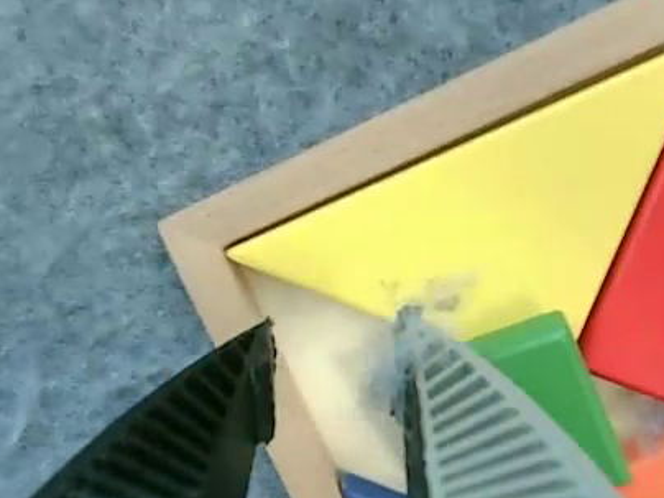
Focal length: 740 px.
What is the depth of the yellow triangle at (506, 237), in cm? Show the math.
Physical size ≈ 3.4 cm
Endpoints: (464, 143), (539, 311)
Size in the image = √((539 - 464)² + (311 - 143)²) = 184 px
Depth = focal length · physical size / size in the image = 740 · 3.4 / 184 = 13.7 cm
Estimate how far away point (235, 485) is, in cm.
11.0
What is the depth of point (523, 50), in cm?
13.4
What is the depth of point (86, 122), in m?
0.150
